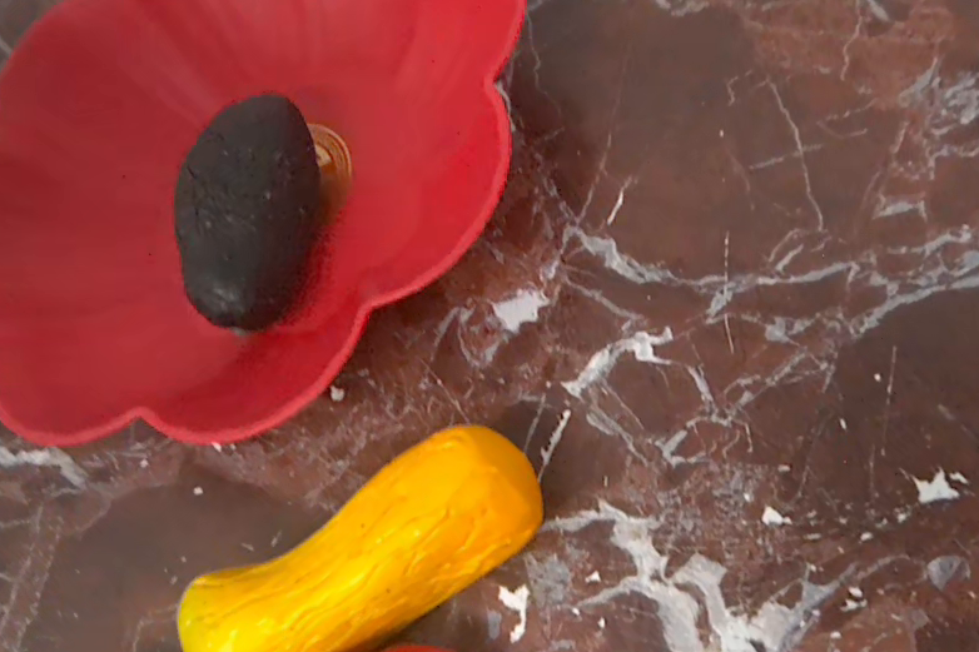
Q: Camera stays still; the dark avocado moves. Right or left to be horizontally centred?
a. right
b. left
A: a. right
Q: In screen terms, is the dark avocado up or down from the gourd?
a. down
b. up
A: b. up
